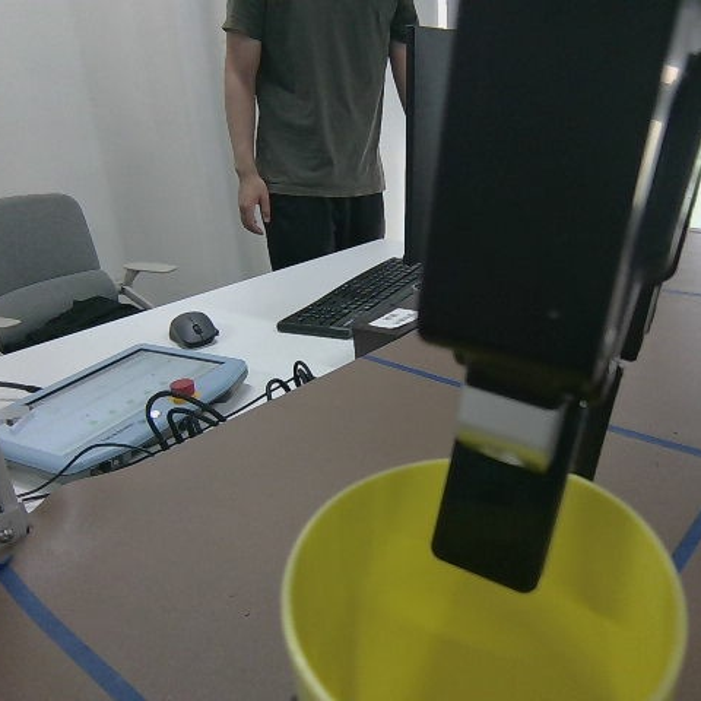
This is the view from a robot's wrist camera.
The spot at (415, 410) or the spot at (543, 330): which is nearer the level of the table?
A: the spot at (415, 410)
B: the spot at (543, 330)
A
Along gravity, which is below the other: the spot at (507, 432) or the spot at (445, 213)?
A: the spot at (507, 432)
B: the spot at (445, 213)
A
